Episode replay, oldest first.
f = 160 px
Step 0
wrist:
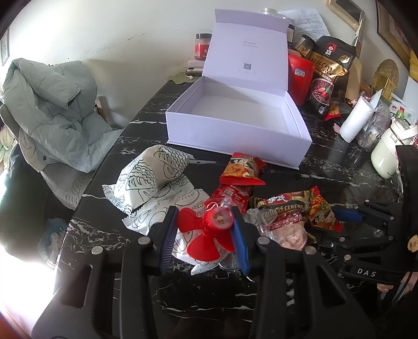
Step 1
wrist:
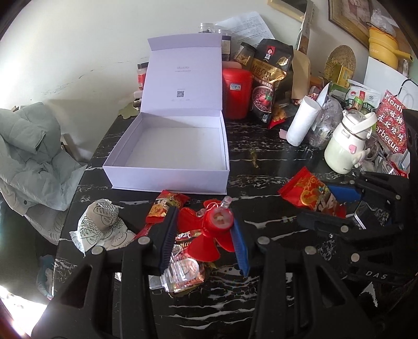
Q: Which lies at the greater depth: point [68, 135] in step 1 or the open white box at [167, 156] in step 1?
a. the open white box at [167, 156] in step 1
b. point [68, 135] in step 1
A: b
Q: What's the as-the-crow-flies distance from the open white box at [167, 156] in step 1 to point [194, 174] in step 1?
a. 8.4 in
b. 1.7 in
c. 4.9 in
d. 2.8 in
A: c
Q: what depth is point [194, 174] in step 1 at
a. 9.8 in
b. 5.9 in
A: a
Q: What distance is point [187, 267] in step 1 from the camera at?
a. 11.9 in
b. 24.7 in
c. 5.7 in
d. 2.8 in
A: c
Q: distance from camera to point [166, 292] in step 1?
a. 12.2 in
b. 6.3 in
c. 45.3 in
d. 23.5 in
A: b
